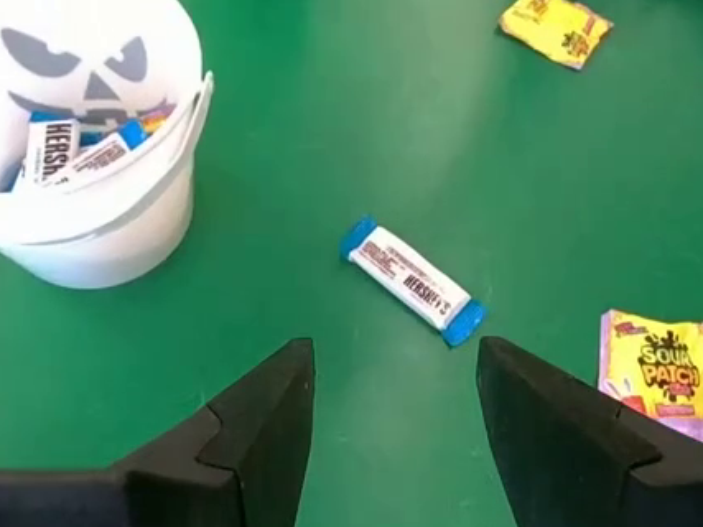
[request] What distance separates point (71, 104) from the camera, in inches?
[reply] roughly 12.7 in
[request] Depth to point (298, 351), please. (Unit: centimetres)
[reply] roughly 9.8 cm
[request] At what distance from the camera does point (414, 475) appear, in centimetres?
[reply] roughly 27.7 cm
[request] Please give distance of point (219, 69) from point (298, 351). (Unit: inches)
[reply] roughly 13.5 in
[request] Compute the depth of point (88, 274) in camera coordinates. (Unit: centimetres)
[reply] roughly 28.4 cm
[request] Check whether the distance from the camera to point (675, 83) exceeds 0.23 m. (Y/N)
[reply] Y
